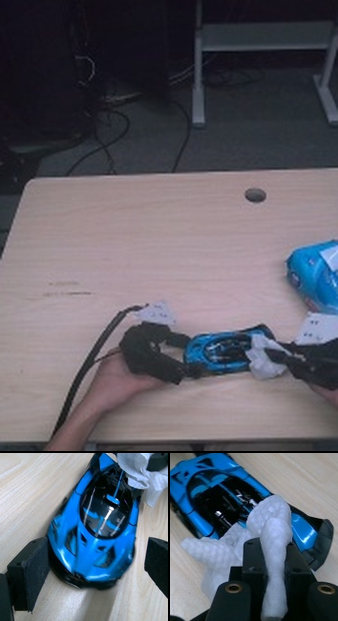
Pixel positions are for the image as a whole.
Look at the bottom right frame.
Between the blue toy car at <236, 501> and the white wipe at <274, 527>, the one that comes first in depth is the white wipe.
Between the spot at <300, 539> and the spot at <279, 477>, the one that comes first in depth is the spot at <300, 539>.
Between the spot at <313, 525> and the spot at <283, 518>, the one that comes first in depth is the spot at <283, 518>.
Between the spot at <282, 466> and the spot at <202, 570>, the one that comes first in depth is the spot at <202, 570>.
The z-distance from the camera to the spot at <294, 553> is 8.4 centimeters.
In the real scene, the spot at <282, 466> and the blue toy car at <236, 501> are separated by 8.7 centimeters, point to point.
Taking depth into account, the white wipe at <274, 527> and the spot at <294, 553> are 1.4 centimeters apart.
